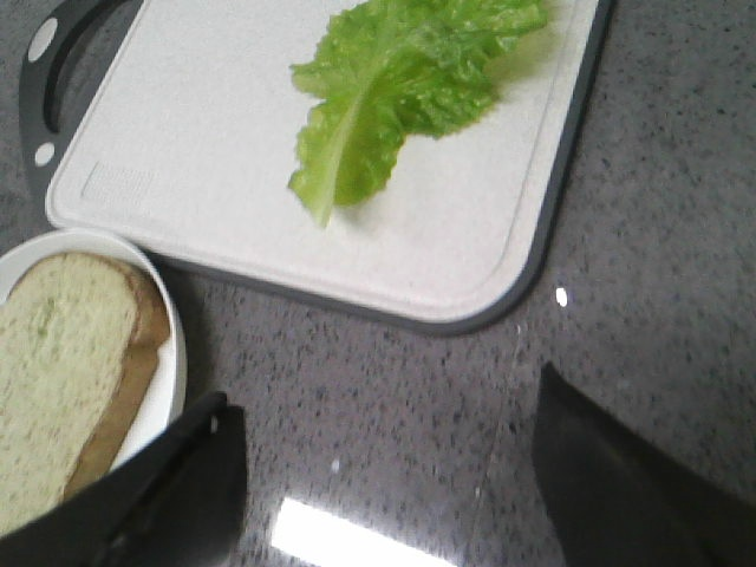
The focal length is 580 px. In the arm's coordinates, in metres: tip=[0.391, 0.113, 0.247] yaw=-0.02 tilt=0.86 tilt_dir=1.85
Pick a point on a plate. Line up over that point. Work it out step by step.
Plate: at (70, 241)
Where the gripper would land: (498, 488)
Offset right in the image ≈ -0.217 m
Offset up in the image ≈ 0.136 m
Image right, in the arm's axes = (cos(yaw), sin(yaw)) = (cos(-0.02), sin(-0.02)) = (1.000, -0.020)
Image up, in the arm's axes = (-sin(yaw), cos(yaw)) = (0.020, 1.000)
Move = offset right * image right + offset up * image up = -0.217 * (1.000, -0.020) + 0.136 * (0.020, 1.000) = (-0.214, 0.140) m
Goal = tip + move = (0.391, 0.113) + (-0.214, 0.140) = (0.177, 0.253) m
Distance to move = sqrt((-0.214)^2 + 0.140^2) = 0.256 m
Lined up to begin with (within 0.02 m)? 0.256 >= 0.02, so no
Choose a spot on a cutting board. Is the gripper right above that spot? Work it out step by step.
Cutting board: at (201, 154)
Where the gripper would land: (498, 488)
Offset right in the image ≈ -0.150 m
Offset up in the image ≈ 0.188 m
Image right, in the arm's axes = (cos(yaw), sin(yaw)) = (cos(-0.02), sin(-0.02)) = (1.000, -0.020)
Image up, in the arm's axes = (-sin(yaw), cos(yaw)) = (0.020, 1.000)
Move = offset right * image right + offset up * image up = -0.150 * (1.000, -0.020) + 0.188 * (0.020, 1.000) = (-0.146, 0.191) m
Goal = tip + move = (0.391, 0.113) + (-0.146, 0.191) = (0.245, 0.304) m
Distance to move = sqrt((-0.146)^2 + 0.191^2) = 0.240 m
Lined up (within 0.02 m)? 0.240 >= 0.02, so no
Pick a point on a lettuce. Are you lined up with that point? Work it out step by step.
Lettuce: at (402, 82)
Where the gripper would land: (498, 488)
Offset right in the image ≈ -0.023 m
Offset up in the image ≈ 0.187 m
Image right, in the arm's axes = (cos(yaw), sin(yaw)) = (cos(-0.02), sin(-0.02)) = (1.000, -0.020)
Image up, in the arm's axes = (-sin(yaw), cos(yaw)) = (0.020, 1.000)
Move = offset right * image right + offset up * image up = -0.023 * (1.000, -0.020) + 0.187 * (0.020, 1.000) = (-0.019, 0.187) m
Goal = tip + move = (0.391, 0.113) + (-0.019, 0.187) = (0.372, 0.300) m
Distance to move = sqrt((-0.019)^2 + 0.187^2) = 0.188 m
Lined up (within 0.02 m)? 0.188 >= 0.02, so no
